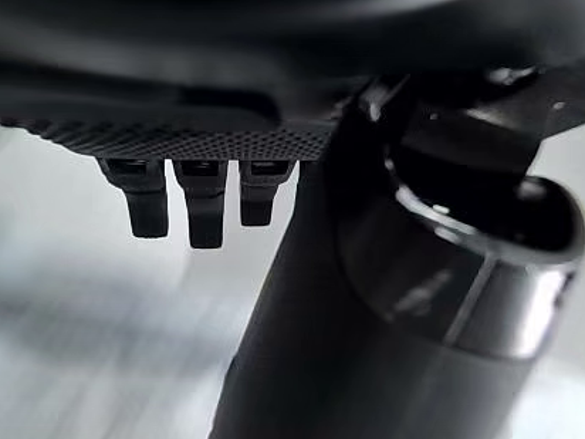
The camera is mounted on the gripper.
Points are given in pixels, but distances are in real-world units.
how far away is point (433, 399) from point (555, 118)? Around 4.7 centimeters
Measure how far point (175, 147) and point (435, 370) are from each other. Around 5.7 centimeters
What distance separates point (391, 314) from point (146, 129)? Around 4.9 centimeters
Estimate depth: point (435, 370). Around 6.9 centimeters
